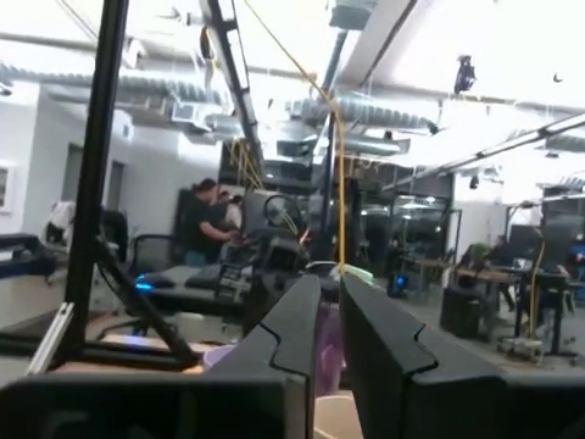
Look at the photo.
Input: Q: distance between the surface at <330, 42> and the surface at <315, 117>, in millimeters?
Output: 1323 millimeters
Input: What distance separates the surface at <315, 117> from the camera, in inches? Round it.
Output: 196 inches
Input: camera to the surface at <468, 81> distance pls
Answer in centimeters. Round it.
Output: 415 centimeters
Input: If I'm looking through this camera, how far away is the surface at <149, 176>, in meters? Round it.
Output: 4.76 meters
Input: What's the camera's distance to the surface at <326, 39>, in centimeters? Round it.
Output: 370 centimeters
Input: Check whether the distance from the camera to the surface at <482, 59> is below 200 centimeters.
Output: no
